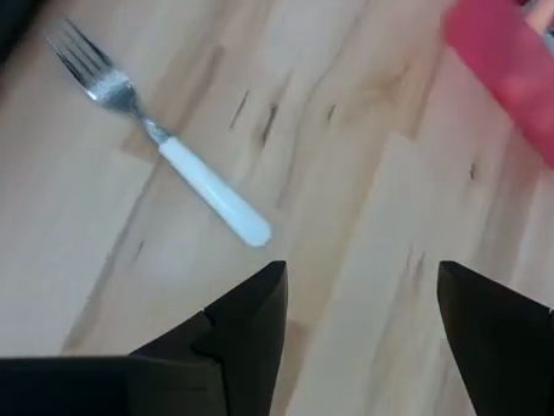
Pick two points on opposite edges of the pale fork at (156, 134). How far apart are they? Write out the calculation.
True size ≈ 16.7 cm
Edges: (54, 32), (264, 242)
Size in the image = √((264 - 54)² + (242 - 32)²) = 297 px
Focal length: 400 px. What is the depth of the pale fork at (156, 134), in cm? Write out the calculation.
Distance from the camera = focal length × true size / size in the image = 400 × 16.7 / 297 = 22.5 cm
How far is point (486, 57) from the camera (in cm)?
28.9
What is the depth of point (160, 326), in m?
0.218
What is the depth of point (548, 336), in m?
0.064
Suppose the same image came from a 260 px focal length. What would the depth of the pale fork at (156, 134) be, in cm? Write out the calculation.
Distance from the camera = focal length × true size / size in the image = 260 × 16.7 / 297 = 14.6 cm
